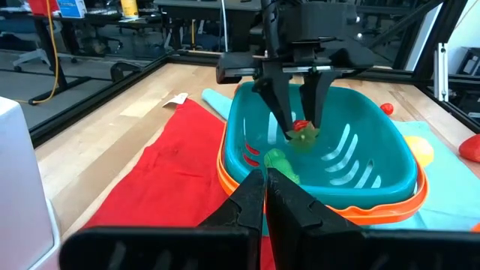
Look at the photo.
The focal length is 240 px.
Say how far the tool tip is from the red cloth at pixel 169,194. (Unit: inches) That's about 7.6 inches.
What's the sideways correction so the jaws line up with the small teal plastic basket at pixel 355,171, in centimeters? Maybe 12.5 centimeters to the right.
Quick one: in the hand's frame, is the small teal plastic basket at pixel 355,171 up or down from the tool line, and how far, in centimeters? Shift 8.1 centimeters down.
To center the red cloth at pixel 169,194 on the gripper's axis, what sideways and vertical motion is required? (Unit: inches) Go 3.7 inches to the left and 3.9 inches down.
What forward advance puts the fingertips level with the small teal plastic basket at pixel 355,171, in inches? Around 6.4 inches forward.
